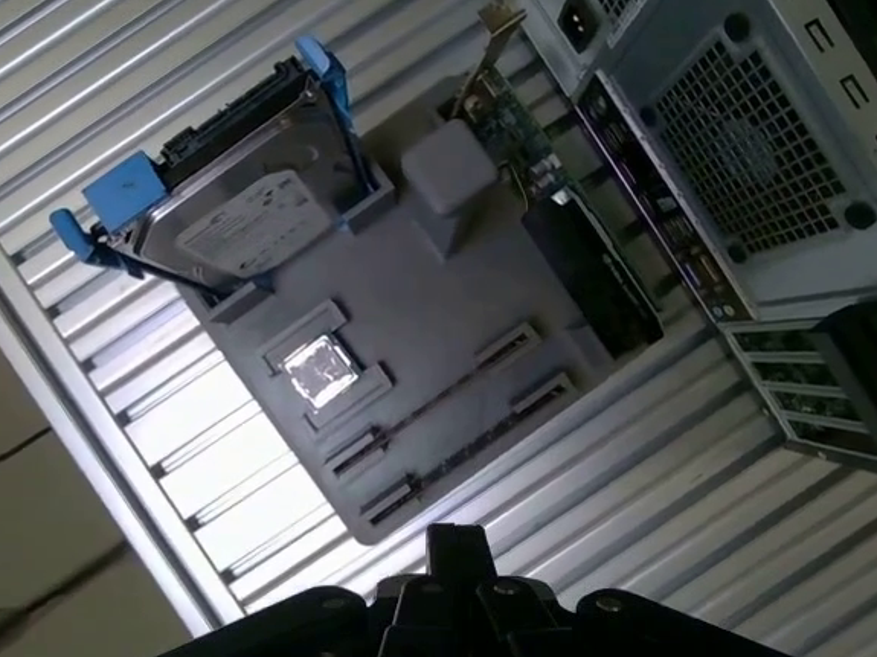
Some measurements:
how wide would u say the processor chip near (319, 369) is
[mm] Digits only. 37
